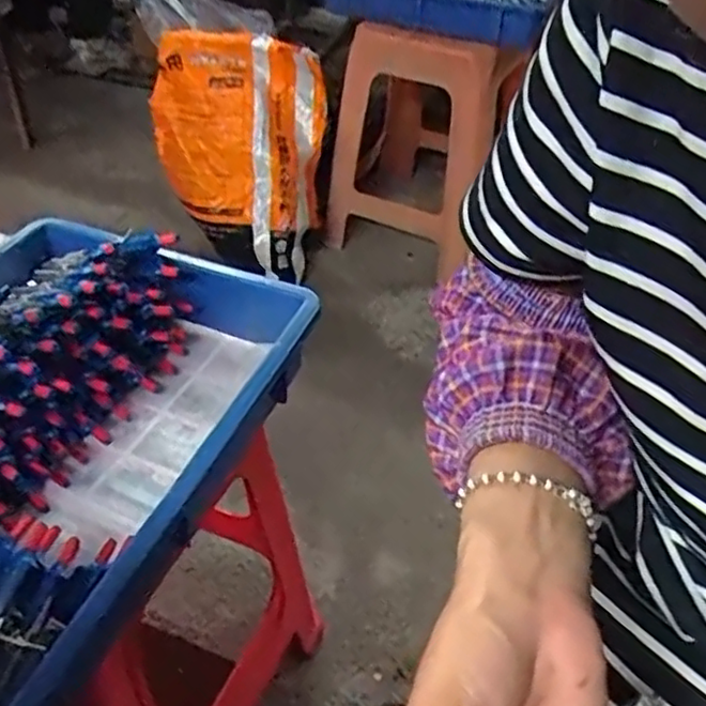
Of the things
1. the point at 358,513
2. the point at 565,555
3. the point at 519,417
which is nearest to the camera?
the point at 565,555

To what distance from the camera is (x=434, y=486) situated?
43.46 inches

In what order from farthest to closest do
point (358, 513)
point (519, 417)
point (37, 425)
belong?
point (358, 513), point (37, 425), point (519, 417)

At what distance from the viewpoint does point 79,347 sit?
52.3 centimetres

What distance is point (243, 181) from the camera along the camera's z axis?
1.364 m

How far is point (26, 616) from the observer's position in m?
0.412

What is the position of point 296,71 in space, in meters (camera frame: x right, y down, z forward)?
(-0.104, -0.524, 1.348)

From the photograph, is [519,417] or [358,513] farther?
[358,513]

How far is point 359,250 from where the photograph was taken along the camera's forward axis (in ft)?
4.993

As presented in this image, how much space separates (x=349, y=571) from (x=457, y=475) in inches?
25.99

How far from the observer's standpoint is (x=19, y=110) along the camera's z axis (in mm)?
1754

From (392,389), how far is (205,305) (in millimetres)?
723

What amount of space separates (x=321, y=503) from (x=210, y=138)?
70.6 cm

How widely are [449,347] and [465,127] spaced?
94.3 cm

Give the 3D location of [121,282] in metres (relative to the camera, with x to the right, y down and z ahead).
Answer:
(-0.181, -0.055, 0.565)

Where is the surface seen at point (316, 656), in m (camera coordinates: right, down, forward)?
(-0.047, 0.387, 0.926)

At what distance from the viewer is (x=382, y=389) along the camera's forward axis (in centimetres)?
130.2

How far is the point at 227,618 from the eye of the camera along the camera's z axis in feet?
3.163

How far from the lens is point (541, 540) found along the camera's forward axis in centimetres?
28.5

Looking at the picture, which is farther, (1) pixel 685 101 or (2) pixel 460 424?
(2) pixel 460 424

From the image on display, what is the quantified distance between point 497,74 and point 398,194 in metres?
0.458

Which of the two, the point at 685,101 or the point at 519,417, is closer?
the point at 685,101

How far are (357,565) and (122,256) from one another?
0.608 meters
